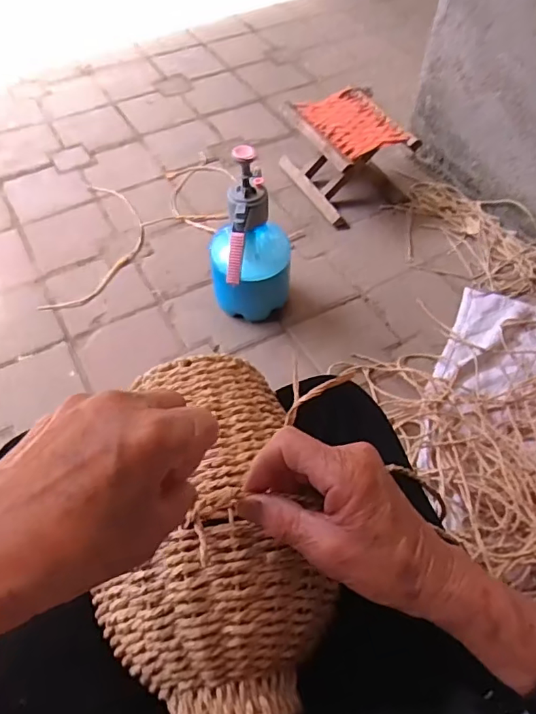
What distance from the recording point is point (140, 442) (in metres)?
0.216

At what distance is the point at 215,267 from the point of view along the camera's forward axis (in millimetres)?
1047

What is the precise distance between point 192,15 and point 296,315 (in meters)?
1.616

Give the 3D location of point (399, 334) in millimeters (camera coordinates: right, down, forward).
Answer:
(290, -50, 1155)

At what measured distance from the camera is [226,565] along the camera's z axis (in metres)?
0.306

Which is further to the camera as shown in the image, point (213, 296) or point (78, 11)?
point (78, 11)

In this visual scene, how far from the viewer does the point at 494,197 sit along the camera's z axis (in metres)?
1.336

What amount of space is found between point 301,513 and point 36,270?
113.0cm

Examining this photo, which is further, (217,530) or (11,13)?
(11,13)

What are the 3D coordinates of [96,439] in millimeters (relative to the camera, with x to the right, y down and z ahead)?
(-70, 34, 214)

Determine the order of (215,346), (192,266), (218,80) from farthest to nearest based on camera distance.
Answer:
(218,80) > (192,266) > (215,346)

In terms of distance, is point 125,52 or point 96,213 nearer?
point 96,213

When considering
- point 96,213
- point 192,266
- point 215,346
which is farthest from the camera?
point 96,213

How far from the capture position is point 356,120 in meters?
1.292

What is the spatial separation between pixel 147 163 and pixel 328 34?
0.977m

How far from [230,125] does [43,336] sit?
0.892m

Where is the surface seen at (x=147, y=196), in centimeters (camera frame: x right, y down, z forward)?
(-31.9, -42.7, 139.3)

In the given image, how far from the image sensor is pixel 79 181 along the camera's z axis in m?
1.430

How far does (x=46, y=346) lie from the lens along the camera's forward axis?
1072mm

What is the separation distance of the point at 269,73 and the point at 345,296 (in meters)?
1.003

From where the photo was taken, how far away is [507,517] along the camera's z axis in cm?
84.8

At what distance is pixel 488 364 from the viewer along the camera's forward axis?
3.545 ft

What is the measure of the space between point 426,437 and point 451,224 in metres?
0.669
